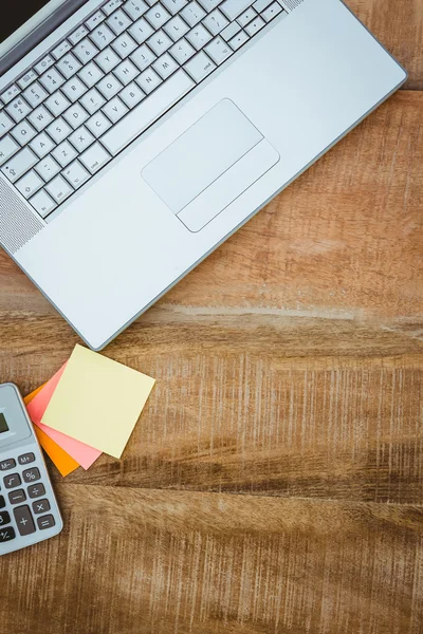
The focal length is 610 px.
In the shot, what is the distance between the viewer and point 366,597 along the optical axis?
2.18 ft

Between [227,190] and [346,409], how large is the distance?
270 millimetres

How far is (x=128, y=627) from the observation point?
0.67 m

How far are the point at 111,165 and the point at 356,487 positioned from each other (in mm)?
432

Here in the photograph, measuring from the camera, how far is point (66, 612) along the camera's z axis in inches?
26.6

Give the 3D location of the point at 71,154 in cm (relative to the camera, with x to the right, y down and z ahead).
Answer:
(-14, -16, 61)

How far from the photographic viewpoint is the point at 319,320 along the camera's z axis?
0.67 meters

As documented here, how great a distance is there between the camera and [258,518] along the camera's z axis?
673 millimetres

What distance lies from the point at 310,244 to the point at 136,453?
30 cm

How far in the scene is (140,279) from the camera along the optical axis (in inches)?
24.5

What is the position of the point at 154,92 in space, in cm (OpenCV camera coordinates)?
(-6, -23, 61)

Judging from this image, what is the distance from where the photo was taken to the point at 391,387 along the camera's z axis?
0.67m

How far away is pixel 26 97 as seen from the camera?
61 cm

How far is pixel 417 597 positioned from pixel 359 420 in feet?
0.66

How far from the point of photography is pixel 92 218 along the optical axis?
617mm

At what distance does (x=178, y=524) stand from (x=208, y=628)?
4.6 inches

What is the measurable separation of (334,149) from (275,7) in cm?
16

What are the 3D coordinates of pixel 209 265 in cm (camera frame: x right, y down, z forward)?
(0, -6, 68)
